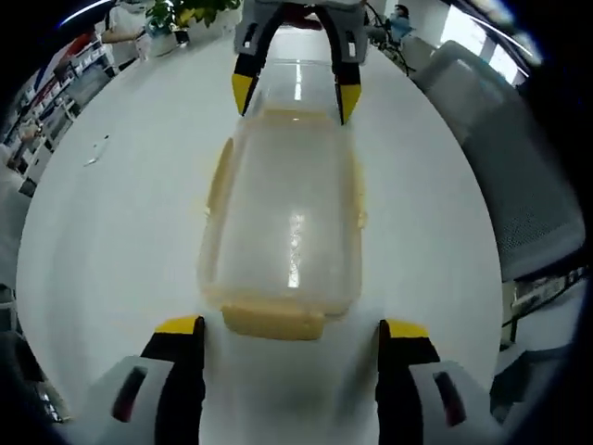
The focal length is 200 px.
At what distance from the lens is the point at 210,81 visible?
0.766 ft

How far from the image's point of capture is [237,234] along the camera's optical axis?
0.141 meters

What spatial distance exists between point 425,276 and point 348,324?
0.076 metres

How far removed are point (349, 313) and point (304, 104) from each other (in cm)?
22.1

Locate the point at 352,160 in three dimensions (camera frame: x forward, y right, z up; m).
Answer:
(0.167, 0.054, 0.063)

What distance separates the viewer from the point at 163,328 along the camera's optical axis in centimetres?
7.8

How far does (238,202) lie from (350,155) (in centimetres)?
11.0

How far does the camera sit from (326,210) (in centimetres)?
14.8

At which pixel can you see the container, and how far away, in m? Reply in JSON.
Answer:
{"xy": [283, 227], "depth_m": 0.143}

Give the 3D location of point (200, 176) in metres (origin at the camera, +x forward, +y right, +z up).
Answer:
(0.160, -0.084, 0.048)

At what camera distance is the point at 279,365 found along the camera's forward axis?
10.8cm

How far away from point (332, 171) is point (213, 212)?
10.5cm

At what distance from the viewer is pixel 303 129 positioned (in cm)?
18.1

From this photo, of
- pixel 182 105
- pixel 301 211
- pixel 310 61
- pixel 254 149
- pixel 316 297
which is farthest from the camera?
pixel 310 61

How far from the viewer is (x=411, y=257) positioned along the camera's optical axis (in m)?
0.136

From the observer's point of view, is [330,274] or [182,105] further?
[182,105]

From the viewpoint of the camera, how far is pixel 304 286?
5.03 inches

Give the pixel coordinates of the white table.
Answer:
(120, 232)
